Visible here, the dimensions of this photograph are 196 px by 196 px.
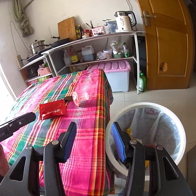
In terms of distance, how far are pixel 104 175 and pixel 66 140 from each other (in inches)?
4.47

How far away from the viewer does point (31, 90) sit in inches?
19.63

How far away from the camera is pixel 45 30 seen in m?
1.082

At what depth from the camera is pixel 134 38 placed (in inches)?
39.40

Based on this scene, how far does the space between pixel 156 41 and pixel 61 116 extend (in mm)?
1087

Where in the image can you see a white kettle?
(125, 22)

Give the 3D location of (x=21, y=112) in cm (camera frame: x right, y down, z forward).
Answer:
(-35.4, 6.4, 31.8)

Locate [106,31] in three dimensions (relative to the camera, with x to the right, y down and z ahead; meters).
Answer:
(0.106, -0.789, 0.897)

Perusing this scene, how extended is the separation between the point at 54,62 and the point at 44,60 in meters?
0.164

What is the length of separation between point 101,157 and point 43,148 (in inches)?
4.69

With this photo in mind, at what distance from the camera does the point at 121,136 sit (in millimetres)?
85

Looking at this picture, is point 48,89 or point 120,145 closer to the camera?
point 120,145

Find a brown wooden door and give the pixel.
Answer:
[169, 45]

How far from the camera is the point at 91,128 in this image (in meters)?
0.205

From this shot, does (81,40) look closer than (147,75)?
Yes

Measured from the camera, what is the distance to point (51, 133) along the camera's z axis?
20.6 centimetres

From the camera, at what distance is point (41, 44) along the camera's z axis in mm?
1022

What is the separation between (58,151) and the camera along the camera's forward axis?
0.063m

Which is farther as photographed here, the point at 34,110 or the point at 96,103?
the point at 34,110
